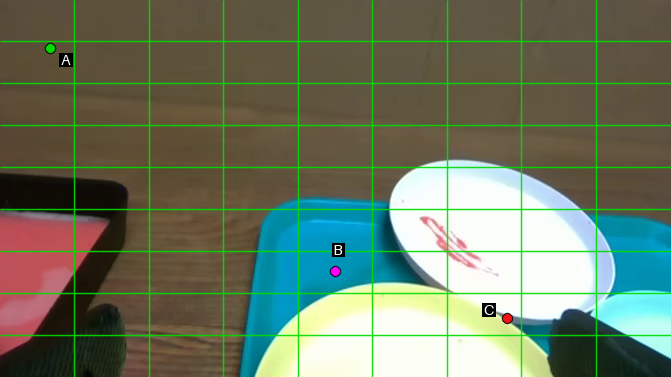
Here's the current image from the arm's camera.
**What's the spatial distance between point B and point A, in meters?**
0.477 meters.

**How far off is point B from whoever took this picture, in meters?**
0.347 meters.

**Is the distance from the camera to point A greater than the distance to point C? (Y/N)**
Y.

